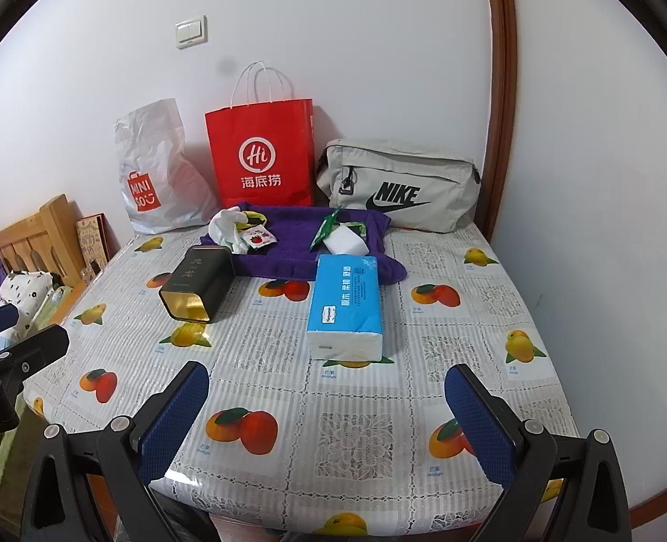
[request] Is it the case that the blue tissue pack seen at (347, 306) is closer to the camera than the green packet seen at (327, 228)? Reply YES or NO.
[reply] YES
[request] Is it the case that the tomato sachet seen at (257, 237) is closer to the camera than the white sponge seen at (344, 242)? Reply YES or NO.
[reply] NO
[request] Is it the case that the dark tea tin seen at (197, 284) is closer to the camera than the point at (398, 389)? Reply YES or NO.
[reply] NO
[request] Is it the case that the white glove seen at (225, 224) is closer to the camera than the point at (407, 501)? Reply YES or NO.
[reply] NO
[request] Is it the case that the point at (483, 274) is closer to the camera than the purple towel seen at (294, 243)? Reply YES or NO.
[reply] YES
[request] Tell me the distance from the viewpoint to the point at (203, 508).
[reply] 19.3 cm
